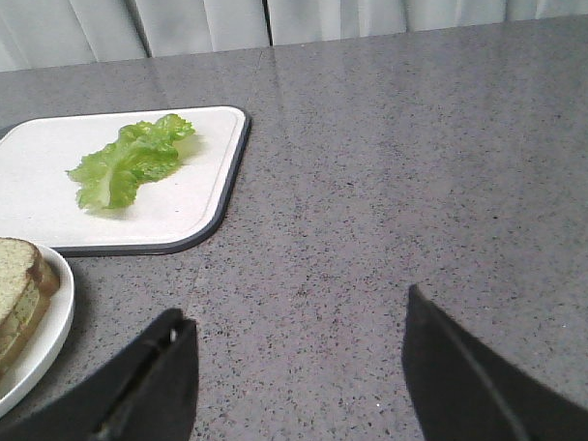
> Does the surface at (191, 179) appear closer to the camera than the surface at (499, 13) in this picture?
Yes
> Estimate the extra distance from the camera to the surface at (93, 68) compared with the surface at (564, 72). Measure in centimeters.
Around 18.2 cm, I think.
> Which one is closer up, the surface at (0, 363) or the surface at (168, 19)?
It's the surface at (0, 363).
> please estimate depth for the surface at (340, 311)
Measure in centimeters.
I'd say 33.2 cm.
